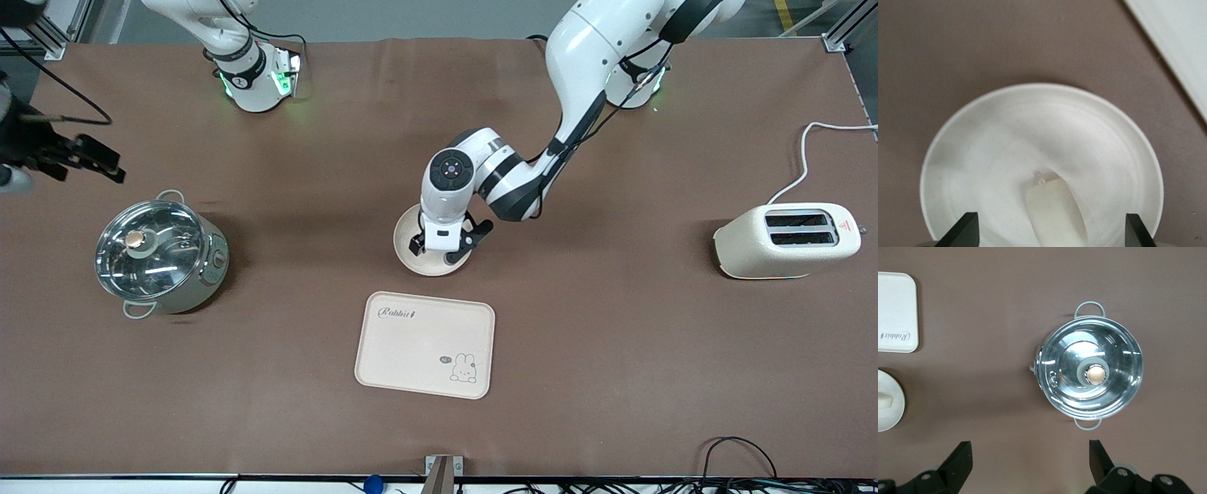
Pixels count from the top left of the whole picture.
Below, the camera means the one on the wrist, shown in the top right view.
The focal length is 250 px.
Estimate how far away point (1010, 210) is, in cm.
22.6
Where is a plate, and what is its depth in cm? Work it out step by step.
Position in the image: (989, 132)
Endpoints: (920, 184), (1162, 184)
Apparent span = 1162 - 920 = 242 px
Actual span ≈ 19.4 cm
Depth = focal length * actual span / apparent span = 250 * 19.4 / 242 = 20.0 cm
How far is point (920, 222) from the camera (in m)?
0.23
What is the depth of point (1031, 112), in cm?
19.5
